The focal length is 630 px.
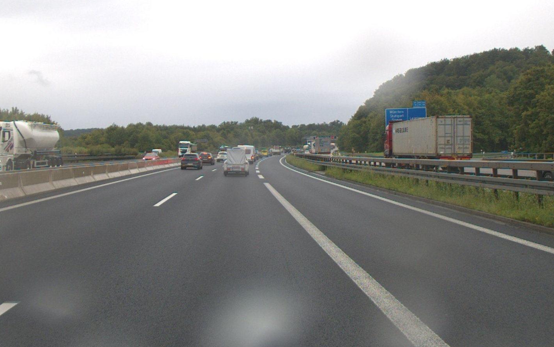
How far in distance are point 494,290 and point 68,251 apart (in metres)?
6.17

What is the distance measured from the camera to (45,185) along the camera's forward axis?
23507 mm

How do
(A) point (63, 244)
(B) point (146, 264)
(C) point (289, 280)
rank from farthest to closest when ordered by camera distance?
(A) point (63, 244)
(B) point (146, 264)
(C) point (289, 280)

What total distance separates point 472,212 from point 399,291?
11.3m

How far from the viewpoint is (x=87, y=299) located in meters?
6.54

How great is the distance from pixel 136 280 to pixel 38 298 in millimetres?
1248

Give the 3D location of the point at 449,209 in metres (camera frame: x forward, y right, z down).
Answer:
(18.20, 4.92, 0.97)

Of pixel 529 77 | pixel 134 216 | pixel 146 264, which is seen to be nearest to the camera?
pixel 146 264

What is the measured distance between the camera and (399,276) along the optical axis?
811 centimetres

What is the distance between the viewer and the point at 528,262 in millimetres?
9344

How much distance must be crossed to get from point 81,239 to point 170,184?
61.7 ft

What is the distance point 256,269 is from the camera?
27.6 ft

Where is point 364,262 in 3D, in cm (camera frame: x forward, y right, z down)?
(904, 123, 120)

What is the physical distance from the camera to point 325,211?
56.2 ft

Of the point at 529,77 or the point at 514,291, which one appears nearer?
the point at 514,291

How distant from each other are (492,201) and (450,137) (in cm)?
2476

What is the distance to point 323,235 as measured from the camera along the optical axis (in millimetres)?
12083

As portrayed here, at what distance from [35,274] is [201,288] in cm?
221

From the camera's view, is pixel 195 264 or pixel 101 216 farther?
pixel 101 216

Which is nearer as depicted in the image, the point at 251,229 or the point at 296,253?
the point at 296,253

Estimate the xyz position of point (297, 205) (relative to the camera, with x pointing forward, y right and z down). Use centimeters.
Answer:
(1919, 63, 92)

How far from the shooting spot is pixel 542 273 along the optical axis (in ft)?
27.8

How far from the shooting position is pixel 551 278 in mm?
8072
